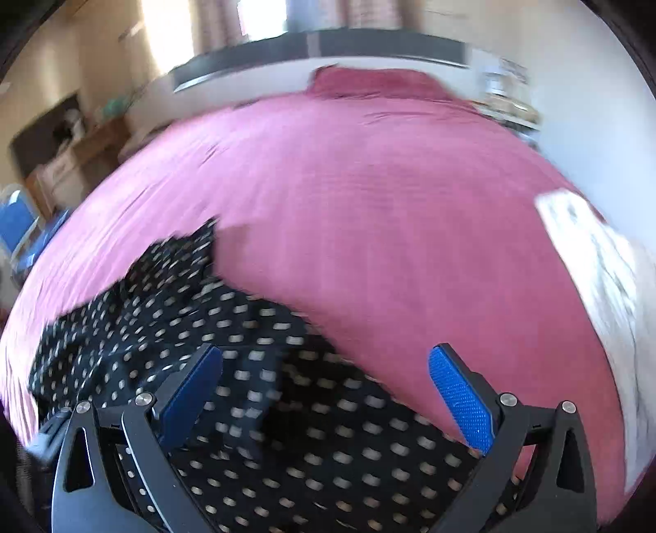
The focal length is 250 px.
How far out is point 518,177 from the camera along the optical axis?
0.899 feet

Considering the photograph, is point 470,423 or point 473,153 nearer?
point 470,423

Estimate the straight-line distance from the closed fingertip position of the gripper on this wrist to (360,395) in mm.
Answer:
44

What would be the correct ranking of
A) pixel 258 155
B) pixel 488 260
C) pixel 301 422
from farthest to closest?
pixel 258 155 > pixel 488 260 > pixel 301 422

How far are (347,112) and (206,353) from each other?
2.319ft

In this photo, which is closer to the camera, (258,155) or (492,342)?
(492,342)

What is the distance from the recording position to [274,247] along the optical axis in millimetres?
257

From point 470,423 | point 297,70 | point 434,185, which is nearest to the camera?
point 470,423

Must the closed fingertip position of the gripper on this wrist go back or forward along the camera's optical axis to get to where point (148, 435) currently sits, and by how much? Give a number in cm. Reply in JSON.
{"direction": "back", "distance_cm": 8.5}

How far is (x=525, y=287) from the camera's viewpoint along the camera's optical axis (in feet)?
0.544

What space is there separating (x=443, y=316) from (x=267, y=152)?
45.4cm

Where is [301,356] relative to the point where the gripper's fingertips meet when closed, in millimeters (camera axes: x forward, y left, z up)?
(29, 15, -17)

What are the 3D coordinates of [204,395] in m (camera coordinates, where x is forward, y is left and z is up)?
(0.084, 0.048, -0.048)

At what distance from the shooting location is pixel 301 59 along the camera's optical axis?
1.051 meters

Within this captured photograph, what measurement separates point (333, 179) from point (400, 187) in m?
0.095

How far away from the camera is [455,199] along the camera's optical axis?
0.258m

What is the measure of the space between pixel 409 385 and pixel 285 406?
0.263ft

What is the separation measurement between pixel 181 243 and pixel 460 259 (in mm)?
308

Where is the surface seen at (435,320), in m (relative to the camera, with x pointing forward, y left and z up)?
(0.169, -0.083, -0.034)

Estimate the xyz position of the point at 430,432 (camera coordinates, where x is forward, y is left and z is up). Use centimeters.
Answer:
(11.3, -6.1, -9.1)

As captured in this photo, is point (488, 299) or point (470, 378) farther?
point (488, 299)

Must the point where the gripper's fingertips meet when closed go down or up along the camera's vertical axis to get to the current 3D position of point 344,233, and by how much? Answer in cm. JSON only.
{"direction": "up", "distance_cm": 7.7}

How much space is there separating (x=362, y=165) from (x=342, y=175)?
0.042m

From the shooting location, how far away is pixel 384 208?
0.268 metres

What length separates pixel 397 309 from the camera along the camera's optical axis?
18.2 cm

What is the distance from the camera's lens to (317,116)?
61.1 cm

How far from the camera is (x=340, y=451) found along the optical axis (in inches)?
4.67
